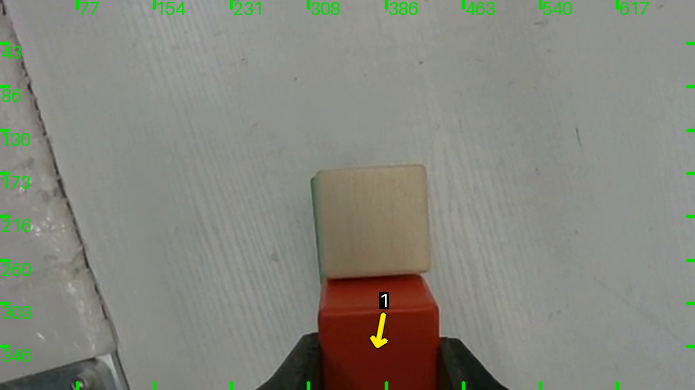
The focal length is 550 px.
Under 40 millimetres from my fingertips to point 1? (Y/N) Y
